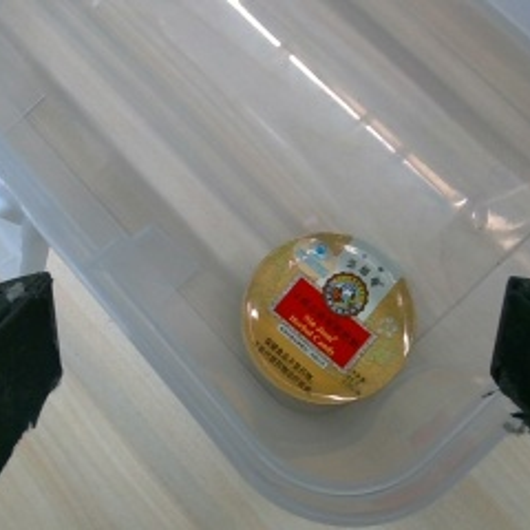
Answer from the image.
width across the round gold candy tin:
7 cm
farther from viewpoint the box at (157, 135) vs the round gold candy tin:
The box
